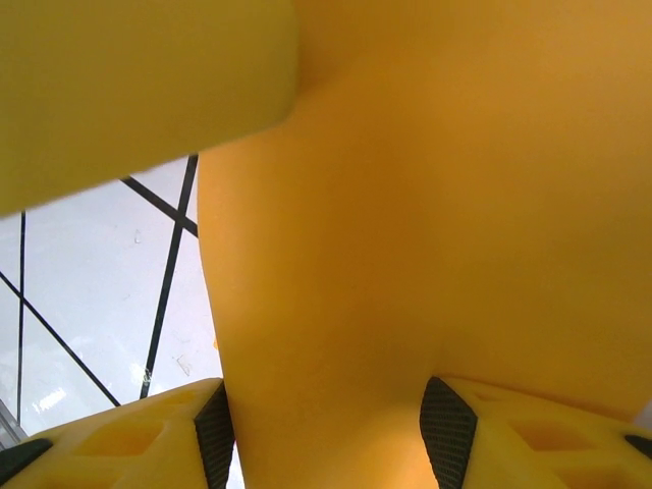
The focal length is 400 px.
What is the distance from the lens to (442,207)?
0.255ft

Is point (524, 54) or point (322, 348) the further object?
point (322, 348)

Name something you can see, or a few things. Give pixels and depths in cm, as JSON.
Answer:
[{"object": "paper", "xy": [428, 203], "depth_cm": 7.9}]

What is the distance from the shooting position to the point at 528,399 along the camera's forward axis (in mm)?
75

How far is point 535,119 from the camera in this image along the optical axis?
0.068 meters

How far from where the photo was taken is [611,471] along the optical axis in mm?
57

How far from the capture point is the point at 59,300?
18.4 centimetres

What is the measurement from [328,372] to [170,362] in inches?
3.05

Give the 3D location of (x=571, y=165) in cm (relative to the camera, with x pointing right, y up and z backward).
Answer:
(4.1, 1.4, -6.7)

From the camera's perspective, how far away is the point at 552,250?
7.1 cm

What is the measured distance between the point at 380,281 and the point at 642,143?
5.1cm

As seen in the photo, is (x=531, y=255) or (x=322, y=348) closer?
(x=531, y=255)

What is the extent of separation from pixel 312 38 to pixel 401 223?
1.58 inches

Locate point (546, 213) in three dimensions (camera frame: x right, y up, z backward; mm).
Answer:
(39, 6, -70)

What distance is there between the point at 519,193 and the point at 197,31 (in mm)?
58

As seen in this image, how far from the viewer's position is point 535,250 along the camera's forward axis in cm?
7.2

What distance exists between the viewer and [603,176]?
0.065m

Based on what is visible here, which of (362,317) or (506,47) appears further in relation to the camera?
(362,317)
